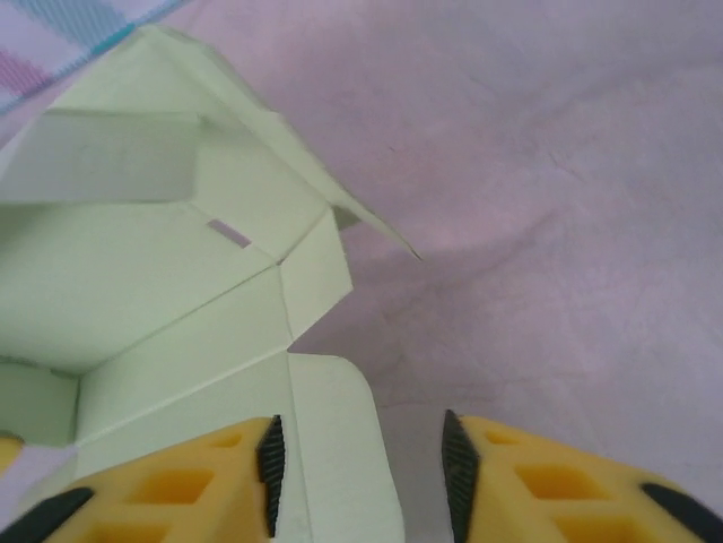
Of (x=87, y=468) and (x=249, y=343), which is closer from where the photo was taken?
(x=249, y=343)

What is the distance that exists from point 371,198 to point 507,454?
192mm

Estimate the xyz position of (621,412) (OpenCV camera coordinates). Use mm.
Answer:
(102, 53, 169)

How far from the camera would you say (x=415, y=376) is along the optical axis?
0.707 ft

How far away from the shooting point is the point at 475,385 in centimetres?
20.0

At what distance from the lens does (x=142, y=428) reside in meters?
0.21

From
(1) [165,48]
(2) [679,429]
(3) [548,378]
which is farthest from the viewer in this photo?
(3) [548,378]

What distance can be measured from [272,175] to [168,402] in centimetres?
12.1

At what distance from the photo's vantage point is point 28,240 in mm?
157

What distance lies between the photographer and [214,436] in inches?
3.17

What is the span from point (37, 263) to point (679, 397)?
0.24m

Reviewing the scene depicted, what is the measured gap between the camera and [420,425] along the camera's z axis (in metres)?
0.21

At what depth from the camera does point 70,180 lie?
0.11 metres

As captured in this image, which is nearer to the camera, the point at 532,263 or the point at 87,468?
the point at 532,263

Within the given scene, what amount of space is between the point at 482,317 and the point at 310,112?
0.17m

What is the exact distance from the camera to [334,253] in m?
0.17

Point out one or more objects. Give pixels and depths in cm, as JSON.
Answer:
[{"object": "box", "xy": [333, 453], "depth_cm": 15.4}]

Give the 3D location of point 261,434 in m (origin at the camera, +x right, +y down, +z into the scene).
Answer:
(-0.017, 0.029, 0.080)
